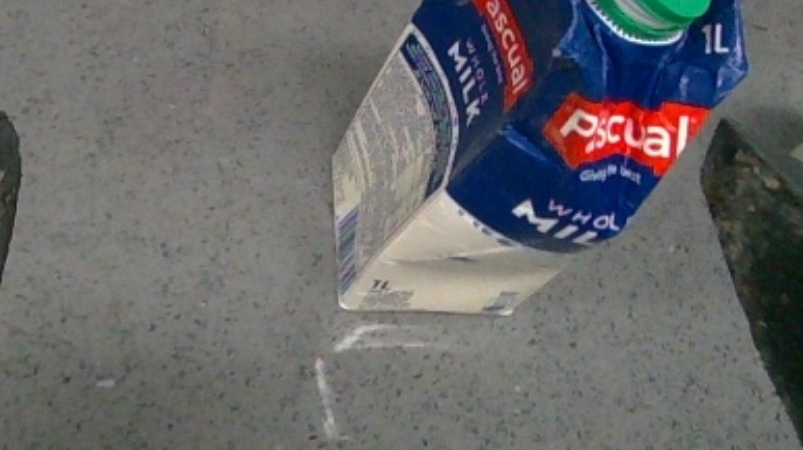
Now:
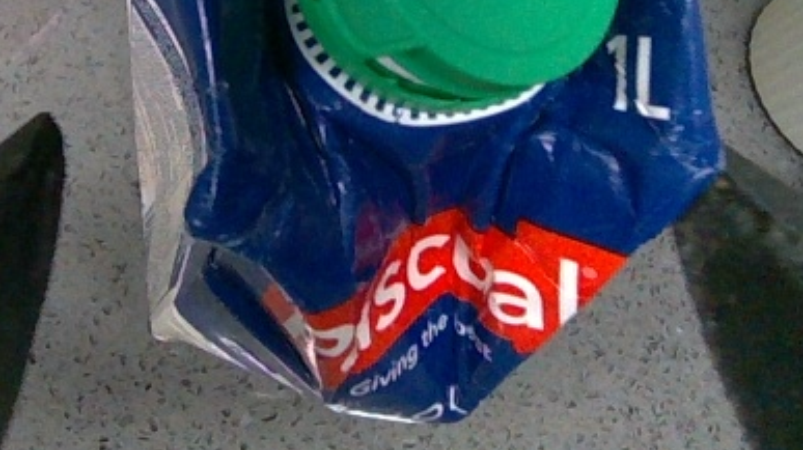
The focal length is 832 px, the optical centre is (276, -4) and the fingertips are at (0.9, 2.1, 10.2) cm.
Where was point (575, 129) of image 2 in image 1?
[688, 61]
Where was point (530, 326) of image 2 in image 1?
[662, 156]
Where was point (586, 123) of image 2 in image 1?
[693, 58]
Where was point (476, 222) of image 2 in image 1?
[641, 105]
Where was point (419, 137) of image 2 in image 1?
[630, 47]
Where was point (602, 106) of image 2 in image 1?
[700, 52]
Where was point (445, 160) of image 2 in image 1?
[636, 66]
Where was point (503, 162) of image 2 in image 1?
[656, 74]
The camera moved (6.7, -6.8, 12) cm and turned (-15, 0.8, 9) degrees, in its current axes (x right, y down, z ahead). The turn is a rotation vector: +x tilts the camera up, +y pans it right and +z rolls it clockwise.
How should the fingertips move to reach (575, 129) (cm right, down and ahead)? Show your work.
Same point in image 1: (688, 61)
Lens distortion: small
With the camera's turn undone = (688, 61) rotated by (15, -0.8, -9) degrees = (671, -224)
Shift in y = -224 - 129 = -353 px
Pixels from centre = -224 - (-4) = -220 px
Depth = (focal length * move down - pixels from centre * move ahead) / shift = (832 * (-6.8) - (-220) * 12) / (-353) = (-5657.6 - (-2640)) / (-353) = -3017.6 / (-353) = 8.5 cm
Right of the camera = (x - centre x) * depth / focal length = (575 - 276) * 8.5 / 832 = 3.1 cm
Down from the camera = (y - centre y) * depth / focal length = (129 - (-4)) * 8.5 / 832 = 1.4 cm
From the fingertips = (right, down, depth) - fingertips = (3.1, 1.4, 8.5) - (0.9, 2.1, 10.2) = (2.2, -0.7, -1.7) cm
Between the fingers? maybe
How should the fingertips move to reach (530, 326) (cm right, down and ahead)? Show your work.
Same point in image 1: (662, 156)
Lens distortion: small
With the camera's turn undone = (662, 156) rotated by (15, -0.8, -9) degrees = (649, -124)
Shift in y = -124 - 326 = -450 px
Pixels from centre = -124 - (-4) = -120 px
Depth = (focal length * move down - pixels from centre * move ahead) / shift = (832 * (-6.8) - (-120) * 12) / (-450) = (-5657.6 - (-1440)) / (-450) = -4217.6 / (-450) = 9.4 cm
Right of the camera = (x - centre x) * depth / focal length = (530 - 276) * 9.4 / 832 = 2.9 cm
Down from the camera = (y - centre y) * depth / focal length = (326 - (-4)) * 9.4 / 832 = 3.7 cm
From the fingertips = (right, down, depth) - fingertips = (2.9, 3.7, 9.4) - (0.9, 2.1, 10.2) = (2.0, 1.6, -0.8) cm
Between the fingers? maybe
